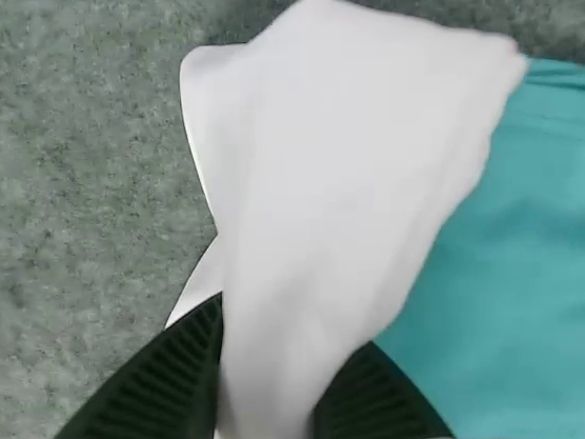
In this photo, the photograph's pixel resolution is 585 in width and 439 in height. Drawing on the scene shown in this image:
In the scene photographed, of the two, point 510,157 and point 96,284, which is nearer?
point 510,157

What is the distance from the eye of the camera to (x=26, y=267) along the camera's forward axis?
0.22m

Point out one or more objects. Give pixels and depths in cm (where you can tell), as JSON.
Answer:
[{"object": "teal shirt", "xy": [521, 292], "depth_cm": 20.0}, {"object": "white shirt", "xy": [342, 185]}]

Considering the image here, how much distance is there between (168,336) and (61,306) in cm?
14.4

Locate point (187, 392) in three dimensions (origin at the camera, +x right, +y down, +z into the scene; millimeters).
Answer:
(-20, 33, 91)

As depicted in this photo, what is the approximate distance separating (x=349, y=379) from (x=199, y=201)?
12.8cm

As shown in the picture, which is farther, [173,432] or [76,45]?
[76,45]

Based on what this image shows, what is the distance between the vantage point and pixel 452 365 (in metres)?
0.21

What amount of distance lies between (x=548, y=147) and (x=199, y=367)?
0.535 ft

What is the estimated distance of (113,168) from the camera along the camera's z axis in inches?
8.09

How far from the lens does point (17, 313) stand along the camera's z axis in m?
0.23

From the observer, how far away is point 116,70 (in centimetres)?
19.6

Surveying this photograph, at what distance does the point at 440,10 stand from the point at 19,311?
0.23 meters

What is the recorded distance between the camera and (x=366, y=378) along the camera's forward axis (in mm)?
96

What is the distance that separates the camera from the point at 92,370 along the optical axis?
23.0 cm

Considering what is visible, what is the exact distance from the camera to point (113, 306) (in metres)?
0.22

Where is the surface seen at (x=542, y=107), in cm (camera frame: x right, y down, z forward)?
(9.8, -4.4, 18.7)

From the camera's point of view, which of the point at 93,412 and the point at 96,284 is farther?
the point at 96,284
